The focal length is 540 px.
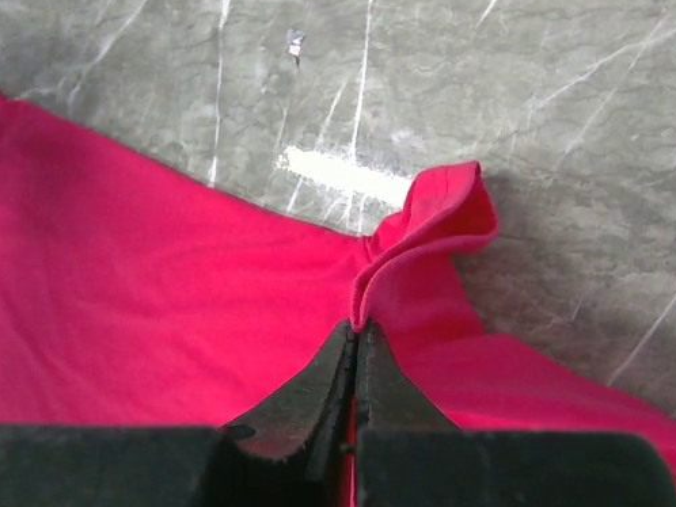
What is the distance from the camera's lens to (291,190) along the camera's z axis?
318 millimetres

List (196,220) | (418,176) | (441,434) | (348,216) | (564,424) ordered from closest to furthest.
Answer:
(441,434), (564,424), (418,176), (348,216), (196,220)

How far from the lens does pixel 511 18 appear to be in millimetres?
257

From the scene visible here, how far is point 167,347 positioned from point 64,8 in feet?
0.848

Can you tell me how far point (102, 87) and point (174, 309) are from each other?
0.167 m

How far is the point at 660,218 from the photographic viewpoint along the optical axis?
229 mm

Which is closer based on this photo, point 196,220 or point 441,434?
point 441,434

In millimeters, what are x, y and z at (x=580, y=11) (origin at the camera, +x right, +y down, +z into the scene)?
(113, -114, 242)

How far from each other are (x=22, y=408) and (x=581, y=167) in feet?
1.443

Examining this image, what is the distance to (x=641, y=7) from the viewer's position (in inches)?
9.07

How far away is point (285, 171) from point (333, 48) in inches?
2.95

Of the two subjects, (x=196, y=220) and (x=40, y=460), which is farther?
(x=196, y=220)

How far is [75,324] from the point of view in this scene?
39.9 centimetres

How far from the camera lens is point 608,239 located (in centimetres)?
23.9

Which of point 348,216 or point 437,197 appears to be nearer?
point 437,197

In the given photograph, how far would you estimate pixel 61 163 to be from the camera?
1.323 feet

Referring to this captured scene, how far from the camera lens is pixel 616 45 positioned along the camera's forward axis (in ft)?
0.773

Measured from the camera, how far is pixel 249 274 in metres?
0.332

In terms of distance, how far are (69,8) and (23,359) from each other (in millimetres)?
266

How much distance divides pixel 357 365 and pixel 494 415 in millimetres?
154

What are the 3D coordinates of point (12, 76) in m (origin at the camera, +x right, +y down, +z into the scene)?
(-0.251, -0.137, 0.433)

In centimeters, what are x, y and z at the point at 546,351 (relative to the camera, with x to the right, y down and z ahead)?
(10.2, 4.8, 25.3)

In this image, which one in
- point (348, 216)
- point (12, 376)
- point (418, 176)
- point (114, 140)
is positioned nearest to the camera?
point (418, 176)
